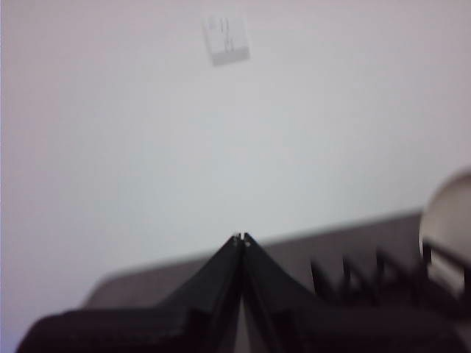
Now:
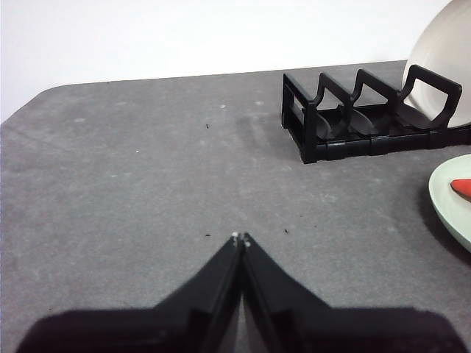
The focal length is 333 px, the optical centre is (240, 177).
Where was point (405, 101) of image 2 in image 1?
[428, 272]
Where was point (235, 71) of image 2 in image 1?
[267, 240]
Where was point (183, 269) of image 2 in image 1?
out of view
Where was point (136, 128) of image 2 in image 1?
hidden
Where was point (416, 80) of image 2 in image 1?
[433, 251]
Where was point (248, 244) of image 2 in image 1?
on the gripper
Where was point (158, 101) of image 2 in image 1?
hidden
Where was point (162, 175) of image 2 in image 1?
out of view
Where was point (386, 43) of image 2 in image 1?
[397, 198]
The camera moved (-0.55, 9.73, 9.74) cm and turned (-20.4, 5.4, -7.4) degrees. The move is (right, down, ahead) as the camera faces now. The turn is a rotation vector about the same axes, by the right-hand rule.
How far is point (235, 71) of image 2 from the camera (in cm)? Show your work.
Match in image 1: (267, 240)
Lens distortion: small
Without the rotation = (267, 240) rotated by (20.4, -5.4, 7.4) degrees = (235, 121)
Parallax in y = 121 - 71 = 50 px
Pixels from centre = 121 - 177 = -56 px
Depth = (focal length * move down - pixels from centre * move ahead) / parallax = (333 * 9.73 - (-56) * 9.74) / 50 = (3240.09 - (-545.44)) / 50 = 3785.53 / 50 = 75.7 cm
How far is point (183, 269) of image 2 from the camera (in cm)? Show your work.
Match in image 1: out of view, so can't triangulate
Estimated depth: about 27.2 cm
